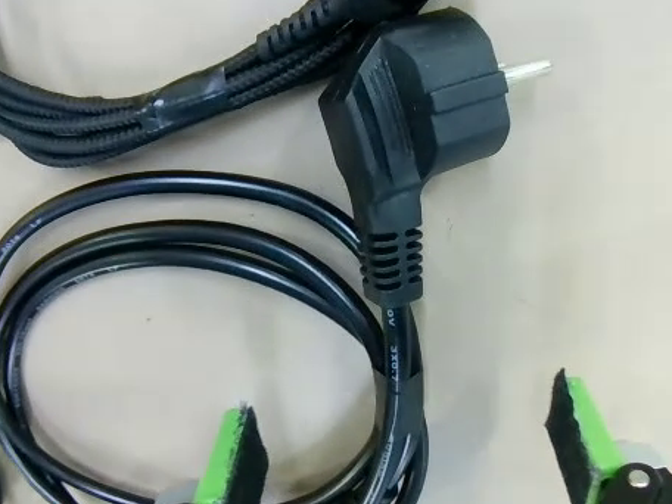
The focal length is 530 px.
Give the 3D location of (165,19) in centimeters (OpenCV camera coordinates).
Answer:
(-4.8, -6.7, 13.7)

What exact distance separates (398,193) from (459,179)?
0.119 feet

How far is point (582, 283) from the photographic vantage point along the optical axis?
6.07 inches

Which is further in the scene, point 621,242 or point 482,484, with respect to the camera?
point 482,484

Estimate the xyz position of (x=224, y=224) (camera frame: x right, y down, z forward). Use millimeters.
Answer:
(-31, -8, 149)

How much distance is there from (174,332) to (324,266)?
5.7cm

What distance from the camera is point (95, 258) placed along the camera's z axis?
0.509ft

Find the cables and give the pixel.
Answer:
(388,263)

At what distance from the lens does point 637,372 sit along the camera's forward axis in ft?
0.533

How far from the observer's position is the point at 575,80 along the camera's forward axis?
0.136 meters

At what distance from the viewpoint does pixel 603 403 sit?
167 mm

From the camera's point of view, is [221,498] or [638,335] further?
[638,335]

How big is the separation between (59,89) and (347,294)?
10.8cm

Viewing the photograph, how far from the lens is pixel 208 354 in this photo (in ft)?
0.555

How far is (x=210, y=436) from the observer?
180 mm

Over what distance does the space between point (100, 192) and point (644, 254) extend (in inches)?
6.59

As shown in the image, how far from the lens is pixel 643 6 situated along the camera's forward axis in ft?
0.417

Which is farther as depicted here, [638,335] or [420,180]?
[638,335]
